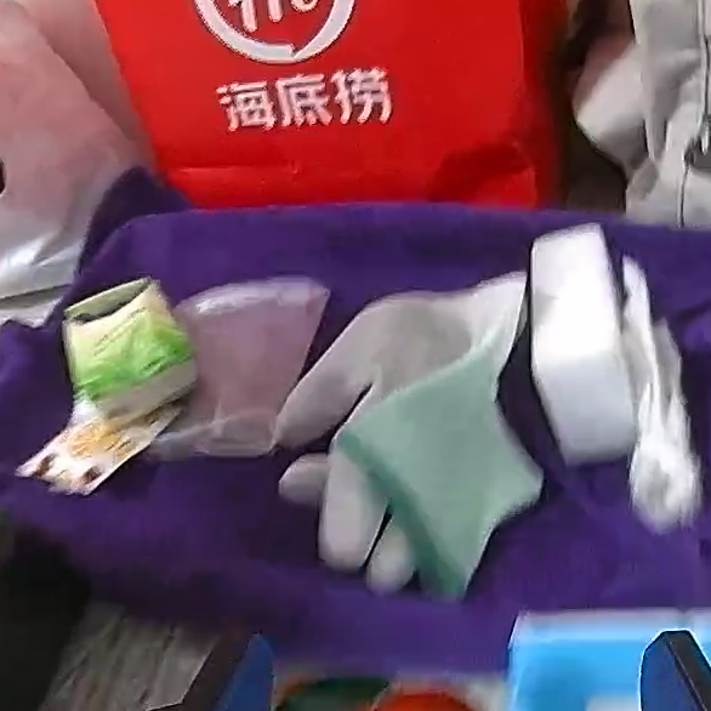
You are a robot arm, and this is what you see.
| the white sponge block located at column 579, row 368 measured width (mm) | 31 |
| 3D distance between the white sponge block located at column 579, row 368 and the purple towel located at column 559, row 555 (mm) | 63 |
